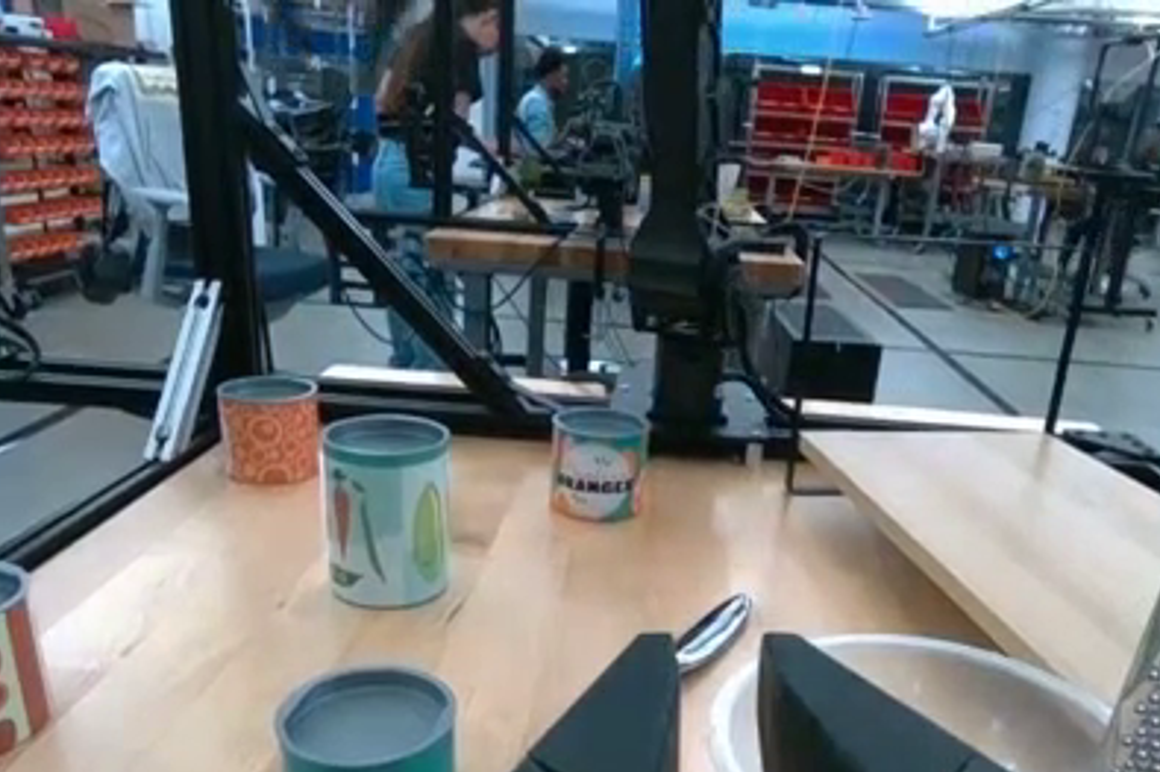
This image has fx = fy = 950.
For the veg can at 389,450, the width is 6 centimeters.
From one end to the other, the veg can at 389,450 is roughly 10 centimeters.
